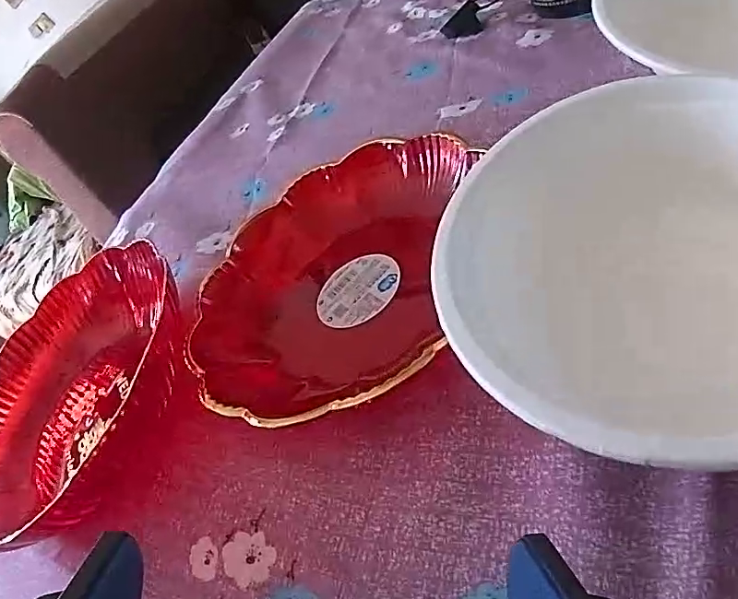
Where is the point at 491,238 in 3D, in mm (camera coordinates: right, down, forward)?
(38, -20, 176)

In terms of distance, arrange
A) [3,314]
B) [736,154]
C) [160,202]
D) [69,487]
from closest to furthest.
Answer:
[736,154] → [69,487] → [160,202] → [3,314]

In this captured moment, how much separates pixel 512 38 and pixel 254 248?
0.771 ft

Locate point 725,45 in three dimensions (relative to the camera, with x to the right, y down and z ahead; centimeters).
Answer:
(18.1, -13.6, 22.6)

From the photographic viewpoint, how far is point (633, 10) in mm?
235

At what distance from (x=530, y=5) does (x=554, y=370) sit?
35.3cm

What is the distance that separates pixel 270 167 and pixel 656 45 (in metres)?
0.264

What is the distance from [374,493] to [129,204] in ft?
4.523

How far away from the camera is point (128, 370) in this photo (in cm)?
32.0

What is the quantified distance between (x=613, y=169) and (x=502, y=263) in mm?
63

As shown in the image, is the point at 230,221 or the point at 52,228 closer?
the point at 230,221

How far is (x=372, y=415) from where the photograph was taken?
0.700ft

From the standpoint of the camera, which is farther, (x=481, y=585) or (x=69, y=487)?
(x=69, y=487)

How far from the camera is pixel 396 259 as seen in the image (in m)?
0.264

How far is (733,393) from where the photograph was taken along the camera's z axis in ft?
0.469

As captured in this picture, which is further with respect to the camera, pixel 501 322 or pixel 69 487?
pixel 69 487

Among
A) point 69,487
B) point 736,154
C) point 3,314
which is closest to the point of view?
point 736,154

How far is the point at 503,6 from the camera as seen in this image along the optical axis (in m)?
0.404

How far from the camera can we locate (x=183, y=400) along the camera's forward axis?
0.906 ft

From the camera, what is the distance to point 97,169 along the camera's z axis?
1288mm

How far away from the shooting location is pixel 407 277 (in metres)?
0.251

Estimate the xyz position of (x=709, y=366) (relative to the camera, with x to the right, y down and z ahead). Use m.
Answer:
(0.106, 0.017, 0.153)

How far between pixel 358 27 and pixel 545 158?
1.359 ft
